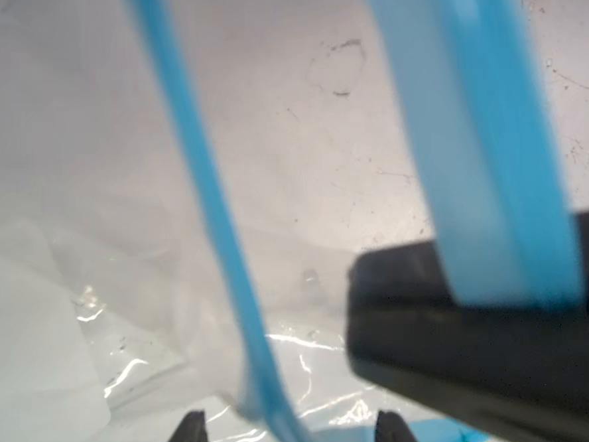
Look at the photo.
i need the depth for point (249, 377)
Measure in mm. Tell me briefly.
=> Looks like 195 mm.
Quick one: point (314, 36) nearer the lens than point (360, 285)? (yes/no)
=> No.
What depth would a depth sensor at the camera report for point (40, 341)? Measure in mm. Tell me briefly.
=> It's 168 mm away.
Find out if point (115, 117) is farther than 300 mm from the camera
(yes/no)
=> No.
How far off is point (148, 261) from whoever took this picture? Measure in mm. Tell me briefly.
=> About 169 mm.
